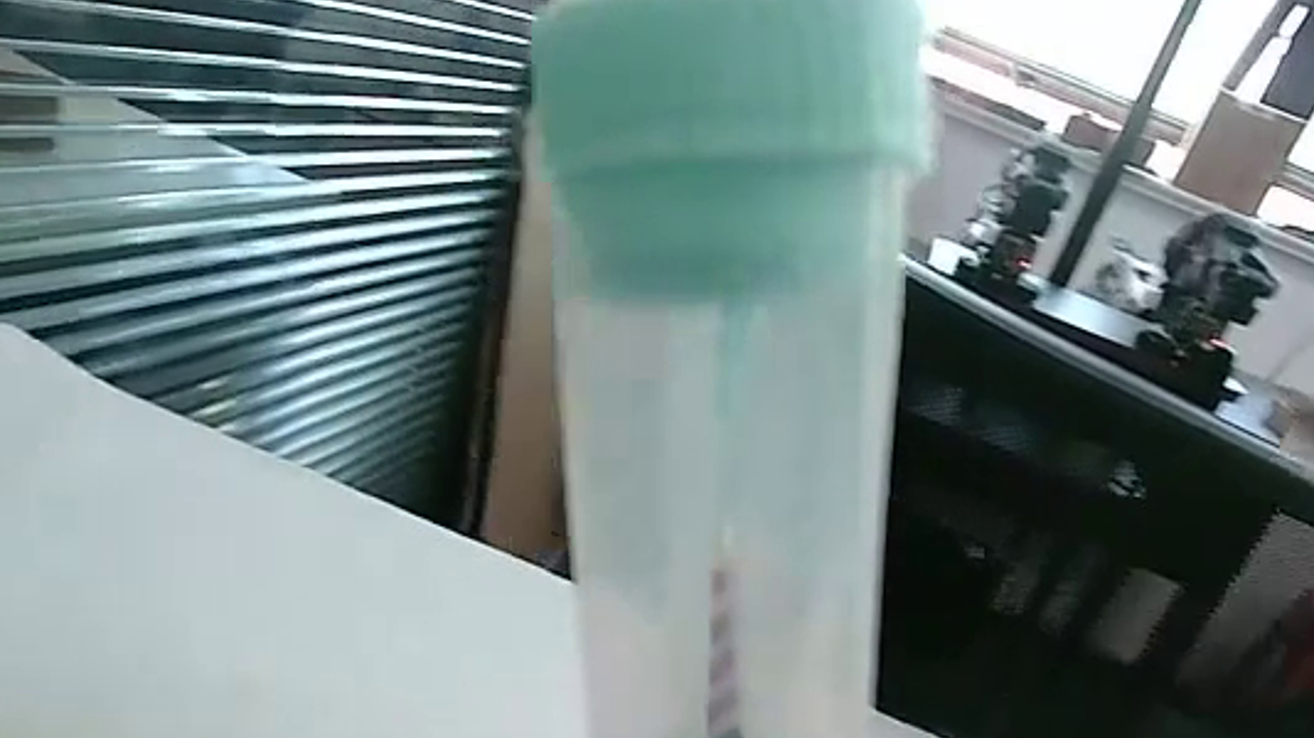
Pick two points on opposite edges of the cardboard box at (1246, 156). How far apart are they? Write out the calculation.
Physical size ~ 15.9 cm
Endpoints: (1195, 134), (1281, 171)
Size in pixels = sqrt((1281 - 1195)**2 + (171 - 134)**2) = 94 px
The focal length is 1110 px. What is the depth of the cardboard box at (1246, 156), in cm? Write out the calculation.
Depth = focal length * physical size / size in pixels = 1110 * 15.9 / 94 = 187.8 cm
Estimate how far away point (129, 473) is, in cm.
53.6
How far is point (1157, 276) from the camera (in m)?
1.36
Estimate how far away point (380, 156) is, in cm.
93.9
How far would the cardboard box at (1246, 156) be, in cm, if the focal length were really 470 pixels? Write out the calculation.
Depth = focal length * physical size / size in pixels = 470 * 15.9 / 94 = 79.5 cm
